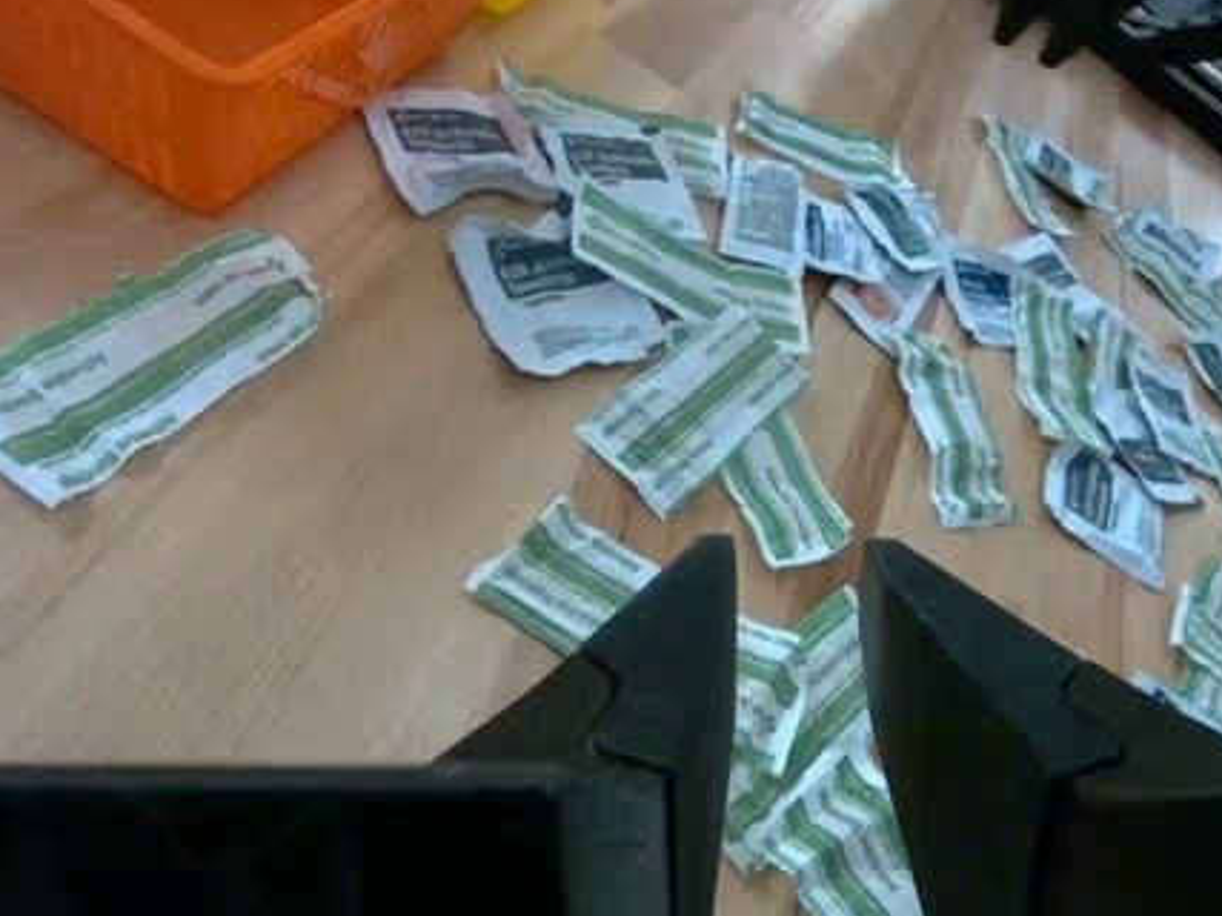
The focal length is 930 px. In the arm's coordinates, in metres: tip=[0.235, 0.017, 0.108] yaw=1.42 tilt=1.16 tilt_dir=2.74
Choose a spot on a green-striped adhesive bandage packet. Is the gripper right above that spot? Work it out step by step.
Green-striped adhesive bandage packet: at (55, 407)
Where the gripper would land: (490, 867)
Gap right in the image ≈ -0.108 m
Gap up in the image ≈ 0.074 m
Image right, in the arm's axes = (cos(yaw), sin(yaw)) = (cos(1.42), sin(1.42)) = (0.150, 0.989)
Image up, in the arm's axes = (-sin(yaw), cos(yaw)) = (-0.989, 0.150)
Move = gap right × image right + gap up × image up = -0.108 × (0.150, 0.989) + 0.074 × (-0.989, 0.150) = (-0.089, -0.096) m
Goal = tip + move = (0.235, 0.017) + (-0.089, -0.096) = (0.146, -0.079) m
Distance to move = √((-0.089)² + (-0.096)²) = 0.131 m
Lined up (within 0.02 m)? 0.131 ≥ 0.02, so no
